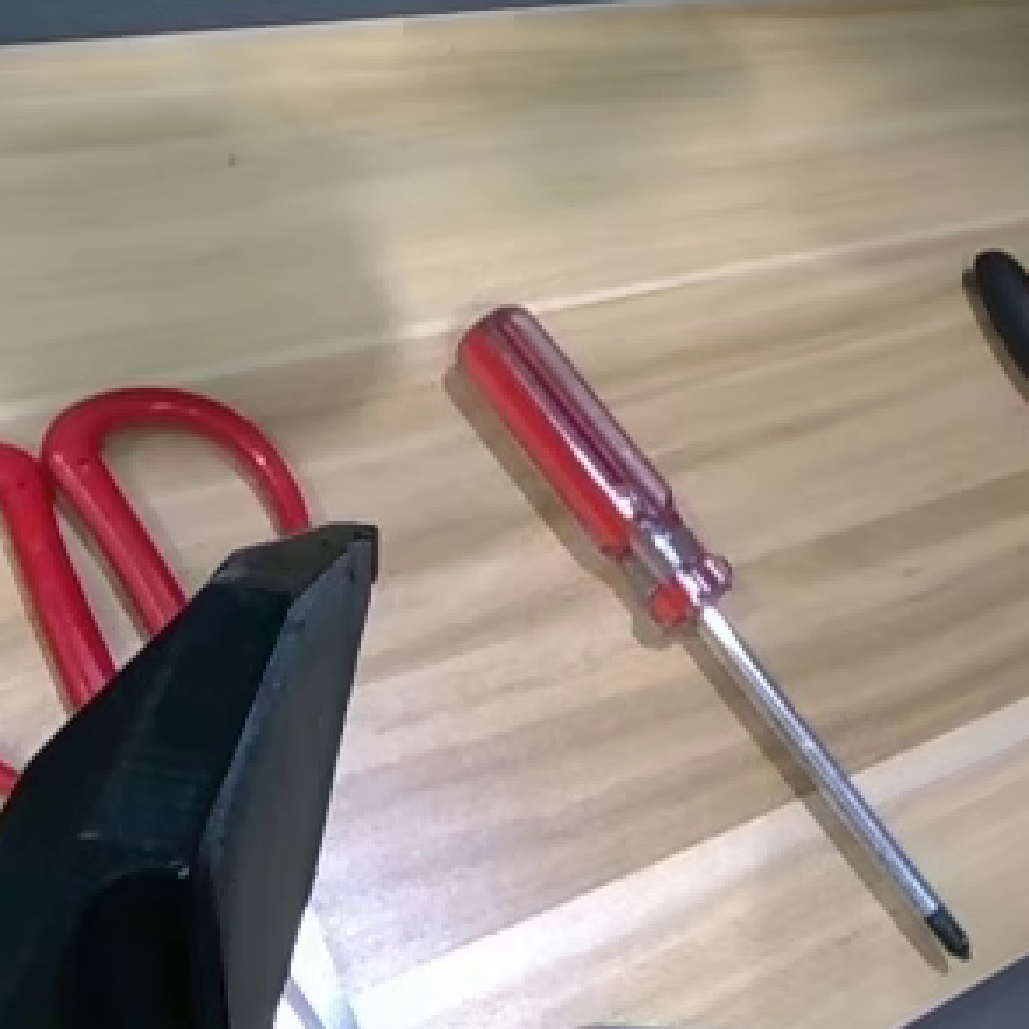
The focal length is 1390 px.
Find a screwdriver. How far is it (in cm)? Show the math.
Pixel: (547, 404)
Edges: (480, 320), (969, 955)
Apparent span = √((969 − 480)² + (955 − 320)²) = 801 px
Real span ≈ 18.1 cm
Depth = focal length × real span / apparent span = 1390 × 18.1 / 801 = 31.4 cm
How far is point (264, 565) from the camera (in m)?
0.110
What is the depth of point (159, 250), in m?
0.324
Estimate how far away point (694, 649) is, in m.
0.313
